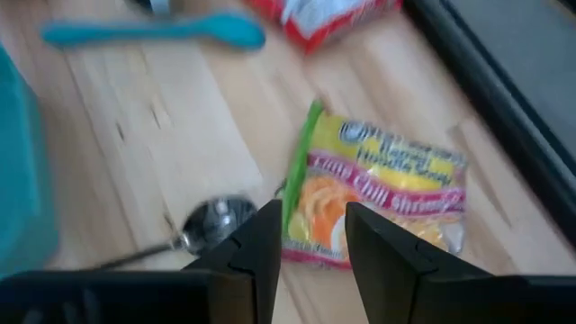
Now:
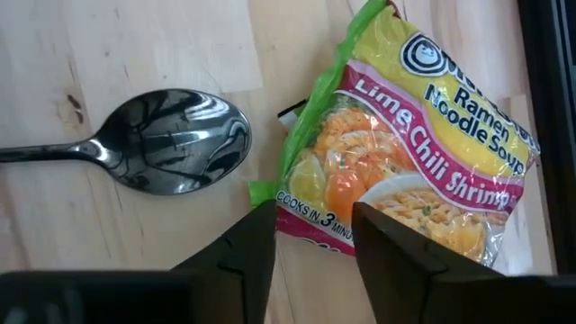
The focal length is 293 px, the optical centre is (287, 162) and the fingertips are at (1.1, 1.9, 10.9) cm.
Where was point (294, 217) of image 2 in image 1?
[294, 251]
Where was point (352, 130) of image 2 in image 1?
[317, 190]
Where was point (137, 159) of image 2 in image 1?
[201, 240]
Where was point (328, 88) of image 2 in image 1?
[299, 169]
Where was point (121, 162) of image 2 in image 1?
[193, 243]
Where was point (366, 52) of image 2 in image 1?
[317, 142]
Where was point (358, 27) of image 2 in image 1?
[307, 129]
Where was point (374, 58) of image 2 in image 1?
[323, 144]
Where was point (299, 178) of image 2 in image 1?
[293, 227]
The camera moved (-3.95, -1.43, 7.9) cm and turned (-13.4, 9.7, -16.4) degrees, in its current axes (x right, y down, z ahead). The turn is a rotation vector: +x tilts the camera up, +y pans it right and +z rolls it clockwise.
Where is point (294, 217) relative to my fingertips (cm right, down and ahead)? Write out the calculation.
Match in image 1: (294, 251)
Lens distortion: small
Corrected for the turn = (294, 251) rotated by (13.4, -9.7, 16.4) degrees = (230, 173)
Disparity in x = 230 - 294 = -64 px
Pixels from centre = 230 - 287 = -57 px
Depth = (focal length * move right - pixels from centre * move ahead) / disparity = (293 * (-3.95) - (-57) * 7.9) / (-64) = (-1157.35 - (-450.3)) / (-64) = -707.05 / (-64) = 11.0 cm
Right of the camera = (x - centre x) * depth / focal length = (294 - 287) * 11.0 / 293 = 0.3 cm
Down from the camera = (y - centre y) * depth / focal length = (217 - 162) * 11.0 / 293 = 2.1 cm
Offset = (right, down, depth) - fingertips = (0.3, 2.1, 11.0) - (1.1, 1.9, 10.9) = (-0.8, 0.2, 0.1) cm
Between the fingers? yes
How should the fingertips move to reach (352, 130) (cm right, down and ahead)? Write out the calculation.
Match in image 1: (317, 190)
Lens distortion: small
Corrected for the turn = (317, 190) rotated by (13.4, -9.7, 16.4) degrees = (268, 122)
Disparity in x = 268 - 352 = -84 px
Pixels from centre = 268 - 287 = -19 px
Depth = (focal length * move right - pixels from centre * move ahead) / disparity = (293 * (-3.95) - (-19) * 7.9) / (-84) = (-1157.35 - (-150.1)) / (-84) = -1007.25 / (-84) = 12.0 cm
Right of the camera = (x - centre x) * depth / focal length = (352 - 287) * 12.0 / 293 = 2.7 cm
Down from the camera = (y - centre y) * depth / focal length = (130 - 162) * 12.0 / 293 = -1.3 cm
Offset = (right, down, depth) - fingertips = (2.7, -1.3, 12.0) - (1.1, 1.9, 10.9) = (1.6, -3.2, 1.1) cm
Between the fingers? no
